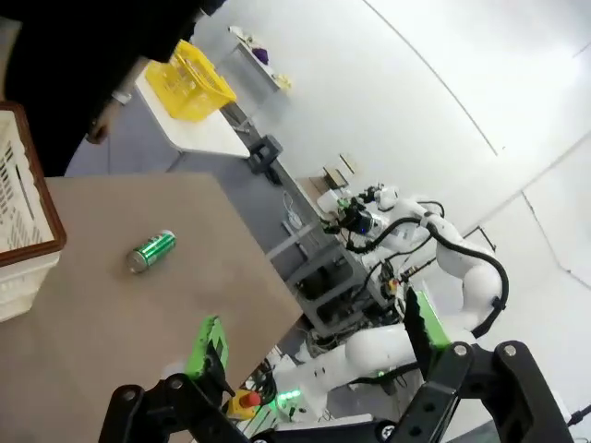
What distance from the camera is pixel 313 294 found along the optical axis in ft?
9.602

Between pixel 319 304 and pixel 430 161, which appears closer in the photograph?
pixel 319 304

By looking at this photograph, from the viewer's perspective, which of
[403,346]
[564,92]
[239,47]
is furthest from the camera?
[239,47]

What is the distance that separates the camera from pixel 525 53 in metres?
3.182

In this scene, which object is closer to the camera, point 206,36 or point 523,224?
point 523,224

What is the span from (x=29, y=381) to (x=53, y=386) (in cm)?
4.1

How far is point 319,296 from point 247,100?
122.79 inches

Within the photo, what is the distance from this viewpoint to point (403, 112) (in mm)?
3981

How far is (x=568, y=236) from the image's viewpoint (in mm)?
3372

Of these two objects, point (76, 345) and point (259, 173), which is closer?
point (76, 345)

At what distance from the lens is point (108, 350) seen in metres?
0.489

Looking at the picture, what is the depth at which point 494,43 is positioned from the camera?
3346 millimetres

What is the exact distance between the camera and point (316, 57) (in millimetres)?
4223

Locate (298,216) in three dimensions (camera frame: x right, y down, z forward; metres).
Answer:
(0.034, -0.132, 4.294)

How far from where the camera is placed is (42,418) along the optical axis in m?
0.318

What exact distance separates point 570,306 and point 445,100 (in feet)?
9.682

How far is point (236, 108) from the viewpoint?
14.607 ft

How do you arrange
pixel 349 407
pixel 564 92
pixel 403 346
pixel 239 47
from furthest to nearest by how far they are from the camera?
1. pixel 239 47
2. pixel 564 92
3. pixel 349 407
4. pixel 403 346

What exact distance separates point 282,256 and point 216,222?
2.270 metres

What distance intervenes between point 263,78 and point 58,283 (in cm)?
454.7

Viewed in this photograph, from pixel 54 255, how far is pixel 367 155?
165.33 inches

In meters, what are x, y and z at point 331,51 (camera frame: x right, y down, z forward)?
(0.479, -2.410, 4.148)

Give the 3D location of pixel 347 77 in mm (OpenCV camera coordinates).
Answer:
(690, -1991, 4146)
